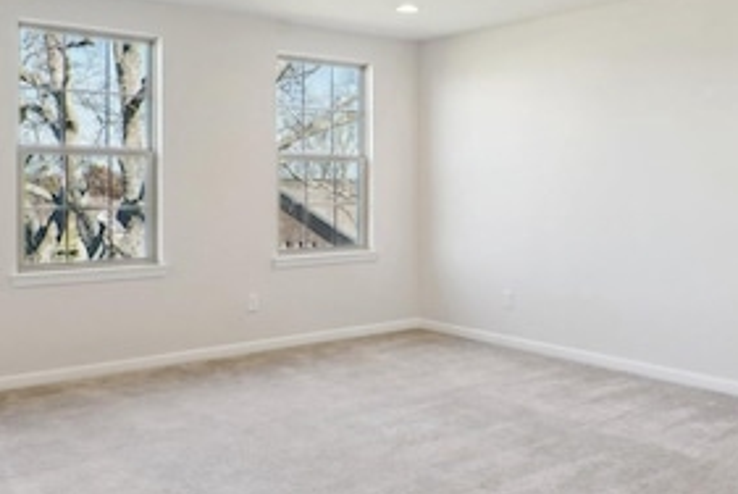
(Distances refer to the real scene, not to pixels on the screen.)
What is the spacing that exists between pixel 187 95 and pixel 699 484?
4.04m

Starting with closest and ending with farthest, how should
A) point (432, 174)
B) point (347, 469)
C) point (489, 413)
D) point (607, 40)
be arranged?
point (347, 469)
point (489, 413)
point (607, 40)
point (432, 174)

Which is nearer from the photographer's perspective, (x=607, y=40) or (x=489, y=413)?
(x=489, y=413)

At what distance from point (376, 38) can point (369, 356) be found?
2589mm

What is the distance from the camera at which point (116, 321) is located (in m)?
5.44

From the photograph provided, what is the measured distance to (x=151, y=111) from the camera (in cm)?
552

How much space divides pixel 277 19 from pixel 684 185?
3144mm

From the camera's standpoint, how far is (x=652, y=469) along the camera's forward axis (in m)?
3.45

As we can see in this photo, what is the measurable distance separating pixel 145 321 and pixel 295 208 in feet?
4.70

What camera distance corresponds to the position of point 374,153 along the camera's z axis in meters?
6.56

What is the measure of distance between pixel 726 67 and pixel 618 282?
156cm

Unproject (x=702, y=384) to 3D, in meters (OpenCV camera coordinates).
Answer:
(2.04, 0.83, 4.75)

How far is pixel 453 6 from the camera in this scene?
5338 mm

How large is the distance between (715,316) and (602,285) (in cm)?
84

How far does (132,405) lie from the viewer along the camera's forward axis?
15.3 ft

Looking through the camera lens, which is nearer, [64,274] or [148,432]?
[148,432]

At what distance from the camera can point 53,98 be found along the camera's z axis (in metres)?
5.25

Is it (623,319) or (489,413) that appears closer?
(489,413)

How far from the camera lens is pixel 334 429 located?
13.6ft

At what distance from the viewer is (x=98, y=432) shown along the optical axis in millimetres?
4197

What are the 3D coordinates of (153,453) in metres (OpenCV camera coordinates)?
(-0.98, 0.94, 3.86)

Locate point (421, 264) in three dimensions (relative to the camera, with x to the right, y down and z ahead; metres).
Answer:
(0.47, 0.13, 6.85)

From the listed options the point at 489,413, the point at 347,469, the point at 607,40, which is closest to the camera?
the point at 347,469
